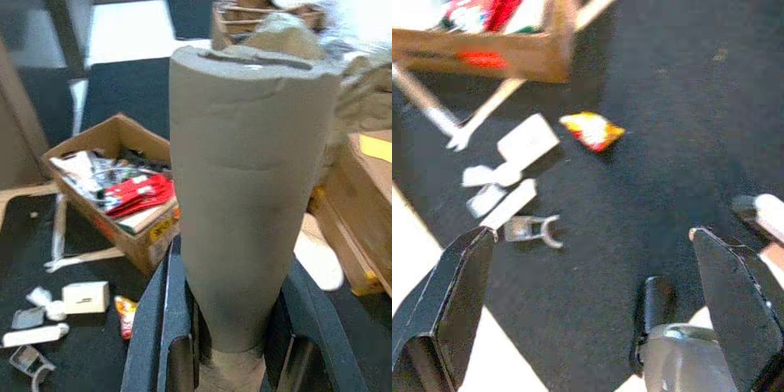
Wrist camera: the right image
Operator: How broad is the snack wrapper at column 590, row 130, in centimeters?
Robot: To grasp the snack wrapper at column 590, row 130, the gripper must open about 7.1 centimeters.
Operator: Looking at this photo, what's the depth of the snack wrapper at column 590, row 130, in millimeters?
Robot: From where the picture was taken, the snack wrapper at column 590, row 130 is about 681 millimeters away.
